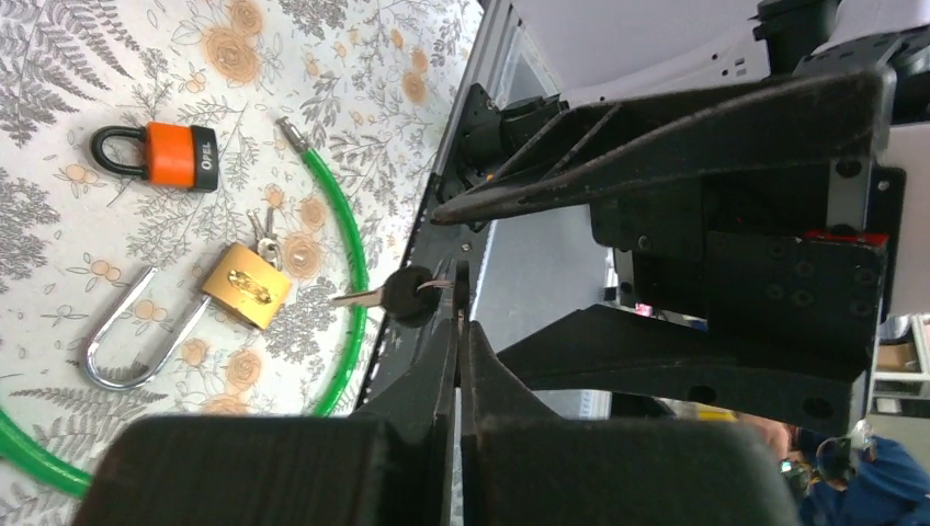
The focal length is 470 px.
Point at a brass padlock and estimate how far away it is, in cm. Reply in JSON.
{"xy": [247, 285], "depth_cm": 35.4}
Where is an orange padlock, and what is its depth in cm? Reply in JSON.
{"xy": [182, 150], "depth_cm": 32.2}
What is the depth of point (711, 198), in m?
0.166
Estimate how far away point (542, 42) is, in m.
0.811
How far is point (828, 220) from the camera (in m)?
0.144
